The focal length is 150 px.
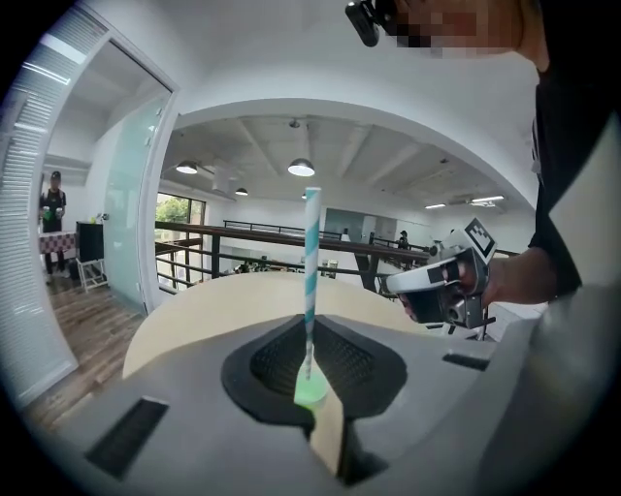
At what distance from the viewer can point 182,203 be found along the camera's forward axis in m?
4.543

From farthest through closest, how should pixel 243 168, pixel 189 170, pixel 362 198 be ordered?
pixel 362 198 > pixel 243 168 > pixel 189 170

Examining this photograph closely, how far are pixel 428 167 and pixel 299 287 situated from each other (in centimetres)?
567.5

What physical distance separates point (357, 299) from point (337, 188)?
6777 mm

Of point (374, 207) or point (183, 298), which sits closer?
point (183, 298)

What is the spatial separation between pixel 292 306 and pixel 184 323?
1.223ft

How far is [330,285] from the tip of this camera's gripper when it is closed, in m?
0.743

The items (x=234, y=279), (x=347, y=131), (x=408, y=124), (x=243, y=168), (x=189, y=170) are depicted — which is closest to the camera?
(x=234, y=279)

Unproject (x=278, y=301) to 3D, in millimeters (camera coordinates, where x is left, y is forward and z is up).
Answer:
(124, 568, -224)

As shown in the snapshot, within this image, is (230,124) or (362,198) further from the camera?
(362,198)

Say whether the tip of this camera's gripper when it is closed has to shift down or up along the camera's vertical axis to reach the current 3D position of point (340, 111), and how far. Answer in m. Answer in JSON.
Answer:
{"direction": "up", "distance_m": 1.240}

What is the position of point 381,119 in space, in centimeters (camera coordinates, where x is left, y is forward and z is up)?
(-64.6, 98.0, 114.1)

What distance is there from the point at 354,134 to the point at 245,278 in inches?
169.92

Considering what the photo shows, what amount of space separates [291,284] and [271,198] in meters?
6.602

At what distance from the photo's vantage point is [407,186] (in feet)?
18.041

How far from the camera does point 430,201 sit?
6.333 metres

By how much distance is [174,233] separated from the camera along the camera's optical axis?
4.285m

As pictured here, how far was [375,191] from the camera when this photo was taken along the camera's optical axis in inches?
261.55

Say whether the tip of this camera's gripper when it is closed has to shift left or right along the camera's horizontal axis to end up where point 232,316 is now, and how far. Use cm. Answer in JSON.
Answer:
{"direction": "left", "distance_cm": 25.8}

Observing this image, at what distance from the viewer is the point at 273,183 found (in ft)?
21.262

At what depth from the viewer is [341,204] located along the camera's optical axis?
6786 millimetres

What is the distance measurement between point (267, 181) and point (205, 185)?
280.6cm

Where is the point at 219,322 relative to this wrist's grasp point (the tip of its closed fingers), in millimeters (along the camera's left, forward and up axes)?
(281, 267, -176)

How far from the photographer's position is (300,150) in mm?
4162

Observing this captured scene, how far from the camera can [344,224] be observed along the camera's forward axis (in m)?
7.131

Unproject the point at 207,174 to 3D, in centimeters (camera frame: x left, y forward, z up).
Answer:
(306.2, 360.5, 216.9)

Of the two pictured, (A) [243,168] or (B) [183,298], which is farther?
(A) [243,168]
